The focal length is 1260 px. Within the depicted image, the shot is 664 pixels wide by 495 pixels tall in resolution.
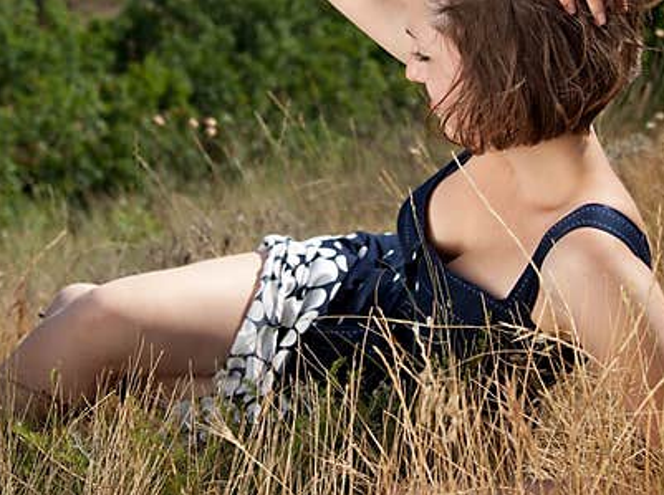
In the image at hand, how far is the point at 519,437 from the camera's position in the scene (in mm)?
1874

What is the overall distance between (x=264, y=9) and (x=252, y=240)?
6.18 meters

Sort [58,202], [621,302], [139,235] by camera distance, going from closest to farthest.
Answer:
[621,302] < [139,235] < [58,202]

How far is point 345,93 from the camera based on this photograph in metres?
7.83

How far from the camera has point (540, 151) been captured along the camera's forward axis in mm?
1965

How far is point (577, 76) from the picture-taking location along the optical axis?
185cm

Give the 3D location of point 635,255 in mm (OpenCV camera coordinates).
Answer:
(436, 11, 1843)

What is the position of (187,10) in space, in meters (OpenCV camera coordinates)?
(-1.10, -1.80, 9.47)

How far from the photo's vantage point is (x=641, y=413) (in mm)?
1784

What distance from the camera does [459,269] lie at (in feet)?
7.22

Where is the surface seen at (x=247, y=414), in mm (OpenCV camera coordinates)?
(-144, 283, 2141)

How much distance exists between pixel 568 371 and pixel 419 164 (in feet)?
7.91

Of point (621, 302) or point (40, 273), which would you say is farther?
point (40, 273)

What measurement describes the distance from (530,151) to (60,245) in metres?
2.48

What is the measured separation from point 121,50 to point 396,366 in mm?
8249

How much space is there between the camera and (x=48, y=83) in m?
7.96

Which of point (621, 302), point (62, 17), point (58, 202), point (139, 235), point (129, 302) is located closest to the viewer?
point (621, 302)

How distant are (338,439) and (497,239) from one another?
1.42ft

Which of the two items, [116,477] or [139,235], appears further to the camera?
[139,235]

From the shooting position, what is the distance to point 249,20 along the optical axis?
30.8ft

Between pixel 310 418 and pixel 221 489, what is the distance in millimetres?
187

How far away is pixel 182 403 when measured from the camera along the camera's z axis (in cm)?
218

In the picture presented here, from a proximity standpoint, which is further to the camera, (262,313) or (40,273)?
(40,273)
